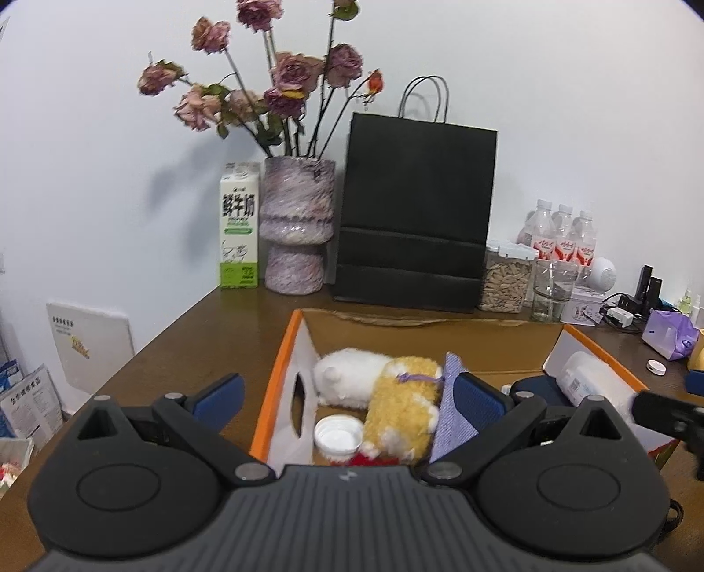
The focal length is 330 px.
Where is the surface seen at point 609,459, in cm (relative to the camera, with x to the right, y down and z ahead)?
(5.8, 3.7, 4.9)

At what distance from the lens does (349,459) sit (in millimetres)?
217

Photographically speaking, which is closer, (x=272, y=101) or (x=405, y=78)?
(x=272, y=101)

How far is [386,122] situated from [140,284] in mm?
682

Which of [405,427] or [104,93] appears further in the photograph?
[104,93]

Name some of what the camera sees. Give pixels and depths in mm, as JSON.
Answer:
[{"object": "black paper bag", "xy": [416, 216], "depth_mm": 523}, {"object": "milk carton", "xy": [239, 225], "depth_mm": 556}, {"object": "white-lidded jar", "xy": [338, 434], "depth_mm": 237}, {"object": "open cardboard box", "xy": [282, 352], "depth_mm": 244}]

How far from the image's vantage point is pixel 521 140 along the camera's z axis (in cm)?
55.9

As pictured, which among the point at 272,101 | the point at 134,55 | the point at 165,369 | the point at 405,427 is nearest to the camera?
the point at 405,427

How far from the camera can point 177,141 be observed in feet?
1.97

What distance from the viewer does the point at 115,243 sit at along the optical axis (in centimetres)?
68.1

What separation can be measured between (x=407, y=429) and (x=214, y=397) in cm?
14.4

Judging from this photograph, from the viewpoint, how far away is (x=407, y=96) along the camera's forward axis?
0.54 meters

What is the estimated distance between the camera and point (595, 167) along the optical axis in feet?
1.82

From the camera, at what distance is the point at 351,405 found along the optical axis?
0.28m

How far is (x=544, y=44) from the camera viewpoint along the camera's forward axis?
0.47 meters

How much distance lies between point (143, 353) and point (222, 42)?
1.551ft

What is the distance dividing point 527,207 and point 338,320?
515mm

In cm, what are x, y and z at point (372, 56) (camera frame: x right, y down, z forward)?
(4.4, -47.0, 52.6)
